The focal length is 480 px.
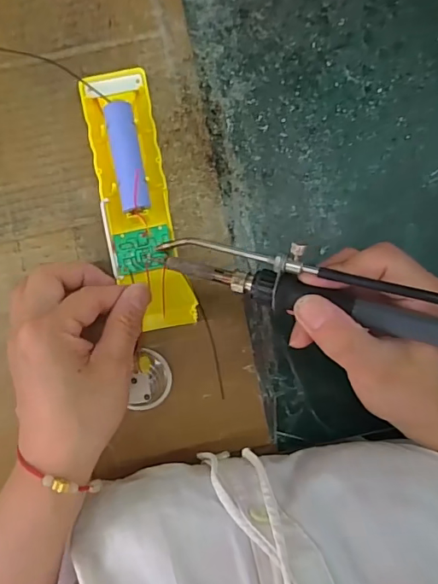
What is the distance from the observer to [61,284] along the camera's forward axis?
27.4cm

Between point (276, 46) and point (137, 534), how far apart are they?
30.5 centimetres

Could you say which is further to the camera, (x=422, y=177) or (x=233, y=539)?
(x=422, y=177)

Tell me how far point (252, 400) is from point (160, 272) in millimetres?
111

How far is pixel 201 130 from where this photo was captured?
31.6 centimetres

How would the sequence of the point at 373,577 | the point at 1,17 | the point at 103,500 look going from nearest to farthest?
1. the point at 373,577
2. the point at 103,500
3. the point at 1,17

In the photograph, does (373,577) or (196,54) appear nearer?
(373,577)

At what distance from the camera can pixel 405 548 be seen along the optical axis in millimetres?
209

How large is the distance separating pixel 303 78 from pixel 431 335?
0.186 metres

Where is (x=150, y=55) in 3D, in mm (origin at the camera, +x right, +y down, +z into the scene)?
(-45, -149, 309)

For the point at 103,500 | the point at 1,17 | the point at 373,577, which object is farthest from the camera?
the point at 1,17

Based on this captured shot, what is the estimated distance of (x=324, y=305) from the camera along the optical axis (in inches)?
9.39

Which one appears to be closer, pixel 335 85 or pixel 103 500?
pixel 103 500

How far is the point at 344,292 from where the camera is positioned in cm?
24.6

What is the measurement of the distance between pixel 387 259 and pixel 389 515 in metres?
0.121

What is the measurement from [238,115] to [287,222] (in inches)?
3.03

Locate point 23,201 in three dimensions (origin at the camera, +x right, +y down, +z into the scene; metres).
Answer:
(-0.129, -0.058, 0.306)

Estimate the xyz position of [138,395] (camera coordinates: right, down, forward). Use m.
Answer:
(-0.051, 0.066, 0.293)

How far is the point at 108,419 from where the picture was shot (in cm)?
24.6

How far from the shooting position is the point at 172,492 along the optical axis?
9.85 inches

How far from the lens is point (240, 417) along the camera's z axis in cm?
32.6

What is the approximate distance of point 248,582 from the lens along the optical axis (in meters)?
0.198
